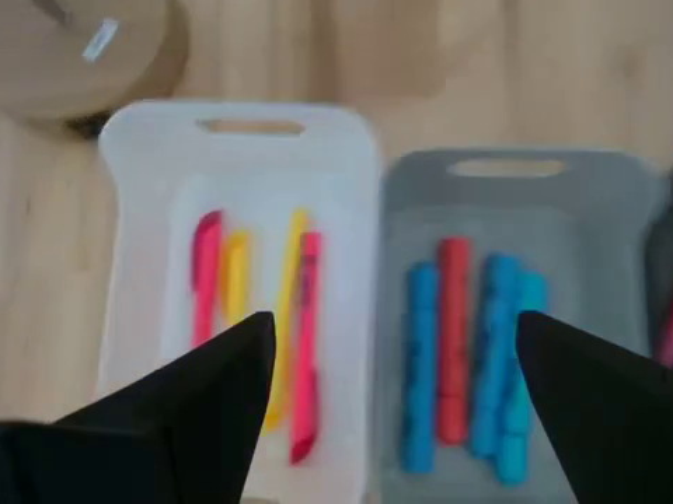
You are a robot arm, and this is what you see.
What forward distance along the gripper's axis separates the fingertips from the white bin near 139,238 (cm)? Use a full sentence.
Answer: The gripper's remaining advance to be level with the white bin near 139,238 is 14.6 centimetres.
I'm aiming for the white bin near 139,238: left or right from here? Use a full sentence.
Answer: Compared with the jaws, the white bin near 139,238 is off to the left.
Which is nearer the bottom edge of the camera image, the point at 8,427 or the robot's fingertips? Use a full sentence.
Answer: The point at 8,427 is nearer the bottom of the camera image than the robot's fingertips.
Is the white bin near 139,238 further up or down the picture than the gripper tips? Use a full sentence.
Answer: The white bin near 139,238 is further up in the picture.
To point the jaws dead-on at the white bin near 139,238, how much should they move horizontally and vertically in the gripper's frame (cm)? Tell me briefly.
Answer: You'd move 13.5 centimetres left and 2.2 centimetres down.
